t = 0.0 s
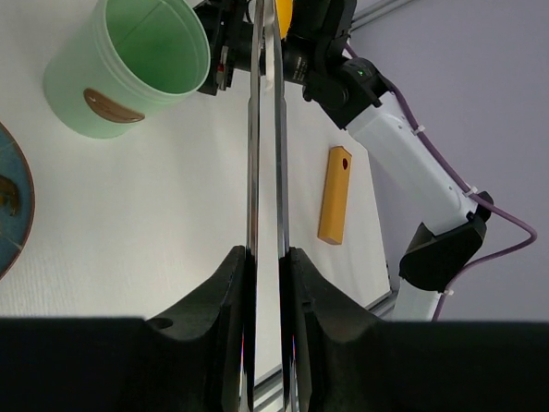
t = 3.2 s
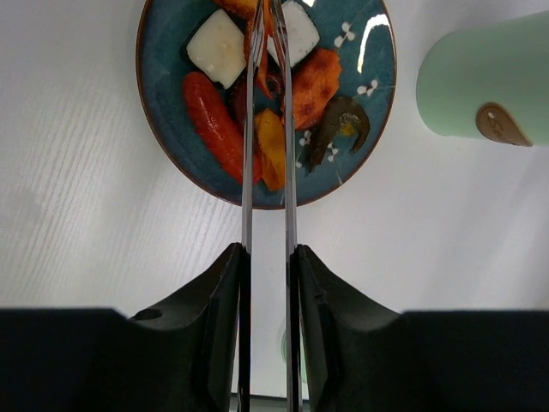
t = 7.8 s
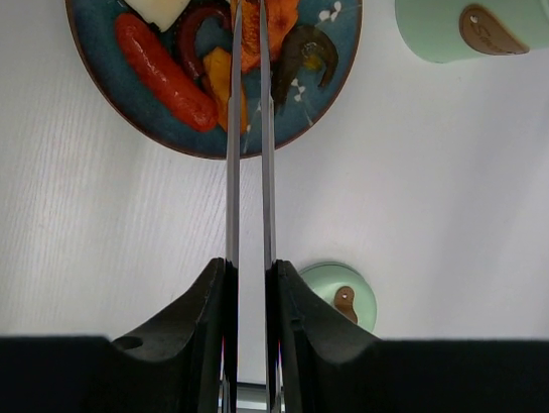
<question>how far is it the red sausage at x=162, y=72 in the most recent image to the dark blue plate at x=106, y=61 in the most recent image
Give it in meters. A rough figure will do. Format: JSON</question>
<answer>{"estimate_m": 0.04}</answer>
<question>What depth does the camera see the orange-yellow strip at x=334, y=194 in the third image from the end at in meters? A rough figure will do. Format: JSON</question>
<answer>{"estimate_m": 0.72}</answer>
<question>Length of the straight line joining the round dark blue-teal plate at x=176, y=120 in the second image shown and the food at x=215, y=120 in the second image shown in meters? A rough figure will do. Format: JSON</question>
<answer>{"estimate_m": 0.03}</answer>
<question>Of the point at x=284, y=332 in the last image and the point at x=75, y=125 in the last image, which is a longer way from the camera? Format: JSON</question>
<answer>{"estimate": "point at x=75, y=125 in the last image"}</answer>
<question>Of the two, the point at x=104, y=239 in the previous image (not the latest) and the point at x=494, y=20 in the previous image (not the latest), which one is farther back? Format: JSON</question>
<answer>{"estimate": "point at x=494, y=20 in the previous image (not the latest)"}</answer>
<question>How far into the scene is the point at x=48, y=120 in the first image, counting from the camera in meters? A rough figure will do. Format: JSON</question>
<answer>{"estimate_m": 0.38}</answer>
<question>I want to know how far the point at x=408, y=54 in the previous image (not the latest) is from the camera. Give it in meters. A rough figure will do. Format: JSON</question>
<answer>{"estimate_m": 0.33}</answer>
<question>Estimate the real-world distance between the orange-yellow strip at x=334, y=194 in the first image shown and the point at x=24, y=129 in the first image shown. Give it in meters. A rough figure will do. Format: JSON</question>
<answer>{"estimate_m": 0.52}</answer>
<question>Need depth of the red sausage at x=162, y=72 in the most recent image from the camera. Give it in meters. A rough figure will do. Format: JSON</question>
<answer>{"estimate_m": 0.27}</answer>
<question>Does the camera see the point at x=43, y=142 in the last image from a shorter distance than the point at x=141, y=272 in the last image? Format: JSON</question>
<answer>{"estimate": true}</answer>
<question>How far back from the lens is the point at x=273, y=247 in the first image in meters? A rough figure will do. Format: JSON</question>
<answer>{"estimate_m": 0.61}</answer>
